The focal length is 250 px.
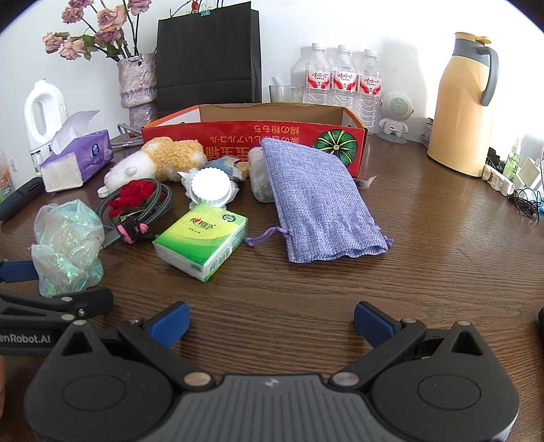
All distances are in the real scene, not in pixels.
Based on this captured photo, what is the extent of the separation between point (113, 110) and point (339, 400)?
0.980 meters

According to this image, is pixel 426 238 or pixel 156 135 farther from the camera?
pixel 156 135

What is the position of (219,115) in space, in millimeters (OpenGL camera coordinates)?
(-122, 293, -505)

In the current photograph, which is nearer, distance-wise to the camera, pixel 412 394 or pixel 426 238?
pixel 412 394

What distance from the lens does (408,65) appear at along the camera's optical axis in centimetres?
46.0

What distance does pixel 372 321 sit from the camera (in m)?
0.115

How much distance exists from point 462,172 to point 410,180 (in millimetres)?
189

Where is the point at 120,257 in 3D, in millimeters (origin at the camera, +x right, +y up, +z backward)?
(-140, -11, -202)

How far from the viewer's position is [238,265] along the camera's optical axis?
7.75 inches

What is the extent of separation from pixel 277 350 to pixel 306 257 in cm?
7.5

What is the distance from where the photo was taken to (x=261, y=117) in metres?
0.498

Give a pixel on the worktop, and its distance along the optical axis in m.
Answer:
(424,265), 0.195 m

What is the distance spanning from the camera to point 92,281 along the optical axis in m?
0.166

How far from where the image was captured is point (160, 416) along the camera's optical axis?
1.53 inches

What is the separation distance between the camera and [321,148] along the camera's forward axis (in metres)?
0.314

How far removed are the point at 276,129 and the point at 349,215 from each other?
165 millimetres

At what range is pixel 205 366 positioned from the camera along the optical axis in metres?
0.131

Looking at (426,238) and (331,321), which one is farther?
(426,238)
